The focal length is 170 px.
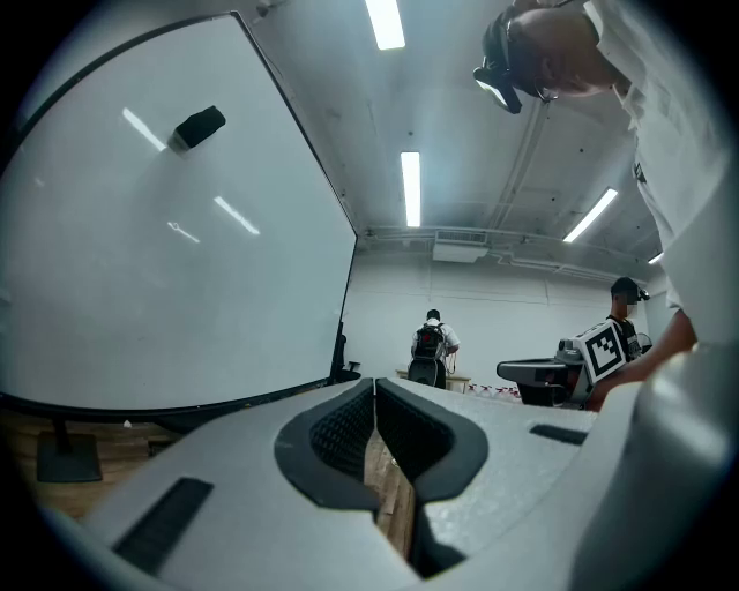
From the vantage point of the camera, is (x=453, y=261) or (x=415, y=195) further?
(x=453, y=261)

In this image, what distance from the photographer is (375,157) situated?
215.2 cm

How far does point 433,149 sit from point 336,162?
139.4 centimetres

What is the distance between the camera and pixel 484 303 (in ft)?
11.146

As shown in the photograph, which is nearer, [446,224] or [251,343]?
[251,343]

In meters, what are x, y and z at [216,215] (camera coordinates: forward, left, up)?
(0.305, 0.359, 0.181)

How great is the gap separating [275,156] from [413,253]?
3.951 metres

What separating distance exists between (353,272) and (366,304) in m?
0.892

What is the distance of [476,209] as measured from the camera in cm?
280.9

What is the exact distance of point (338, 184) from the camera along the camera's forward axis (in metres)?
2.376

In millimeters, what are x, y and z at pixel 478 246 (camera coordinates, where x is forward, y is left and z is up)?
(2968, -2035, 896)

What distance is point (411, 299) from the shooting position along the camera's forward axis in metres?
3.795

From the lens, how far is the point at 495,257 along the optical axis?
3.620m

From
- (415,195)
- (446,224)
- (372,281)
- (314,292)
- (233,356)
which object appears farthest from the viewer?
(372,281)

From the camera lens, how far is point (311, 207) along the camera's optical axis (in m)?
0.656

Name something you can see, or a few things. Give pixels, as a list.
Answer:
- small dark eraser (198, 126)

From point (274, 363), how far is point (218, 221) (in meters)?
0.464

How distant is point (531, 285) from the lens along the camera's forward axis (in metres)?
3.215
